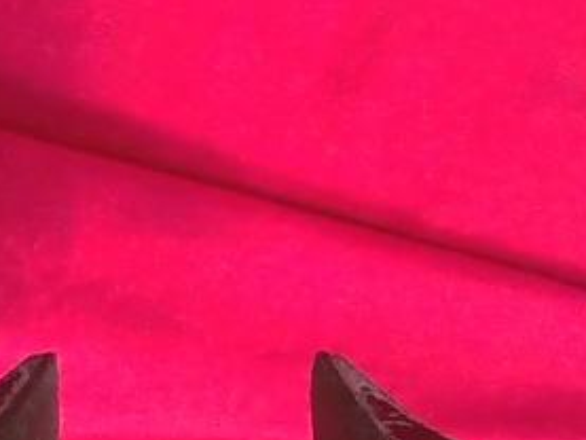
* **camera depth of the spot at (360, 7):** 15.3 centimetres.
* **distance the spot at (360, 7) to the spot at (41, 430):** 9.4 centimetres.
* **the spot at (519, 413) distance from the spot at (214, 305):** 9.3 centimetres.
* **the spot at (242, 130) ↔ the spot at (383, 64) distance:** 3.0 centimetres.
